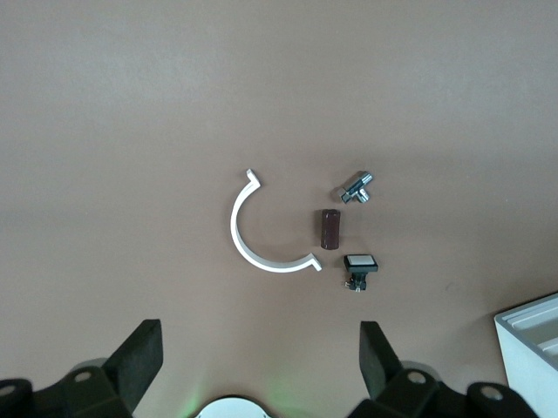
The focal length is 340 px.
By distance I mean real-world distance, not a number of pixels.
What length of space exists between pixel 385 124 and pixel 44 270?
598 mm

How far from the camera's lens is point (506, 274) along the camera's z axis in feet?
1.99

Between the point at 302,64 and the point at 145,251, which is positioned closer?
the point at 302,64

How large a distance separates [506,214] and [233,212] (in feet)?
1.51

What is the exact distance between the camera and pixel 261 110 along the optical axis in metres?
0.50

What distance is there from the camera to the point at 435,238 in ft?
1.89

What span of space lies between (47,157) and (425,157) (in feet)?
1.89

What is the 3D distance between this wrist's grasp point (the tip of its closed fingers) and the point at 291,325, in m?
0.47

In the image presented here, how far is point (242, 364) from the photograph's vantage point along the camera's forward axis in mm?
628

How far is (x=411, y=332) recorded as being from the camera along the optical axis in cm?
62.9

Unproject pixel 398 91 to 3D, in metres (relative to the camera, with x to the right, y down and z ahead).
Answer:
(0.175, -0.182, 0.502)

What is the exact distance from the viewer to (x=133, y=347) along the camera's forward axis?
0.12 m

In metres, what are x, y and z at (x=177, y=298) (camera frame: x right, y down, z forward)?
(-0.180, 0.147, 0.580)

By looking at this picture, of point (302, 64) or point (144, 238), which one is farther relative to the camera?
point (144, 238)

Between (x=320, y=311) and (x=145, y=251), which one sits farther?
(x=320, y=311)

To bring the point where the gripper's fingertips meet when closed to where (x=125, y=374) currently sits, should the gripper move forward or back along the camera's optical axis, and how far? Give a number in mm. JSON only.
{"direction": "back", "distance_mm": 48}

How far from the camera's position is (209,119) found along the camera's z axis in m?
0.50

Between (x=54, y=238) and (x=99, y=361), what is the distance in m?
0.23

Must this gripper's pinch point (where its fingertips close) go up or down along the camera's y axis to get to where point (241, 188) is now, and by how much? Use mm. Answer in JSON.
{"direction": "up", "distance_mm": 100}

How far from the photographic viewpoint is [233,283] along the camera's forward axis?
57.8cm

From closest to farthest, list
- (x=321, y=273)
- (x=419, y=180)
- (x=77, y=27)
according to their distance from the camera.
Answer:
(x=77, y=27), (x=419, y=180), (x=321, y=273)

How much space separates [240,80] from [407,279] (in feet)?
1.42

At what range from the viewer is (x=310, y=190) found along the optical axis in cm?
53.8

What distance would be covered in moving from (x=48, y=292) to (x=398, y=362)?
628 millimetres

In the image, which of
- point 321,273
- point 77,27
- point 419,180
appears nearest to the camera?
point 77,27

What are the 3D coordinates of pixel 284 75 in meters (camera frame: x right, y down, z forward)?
(0.004, -0.198, 0.486)

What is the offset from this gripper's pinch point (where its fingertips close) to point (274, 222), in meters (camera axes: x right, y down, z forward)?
(-0.002, -0.046, 0.386)
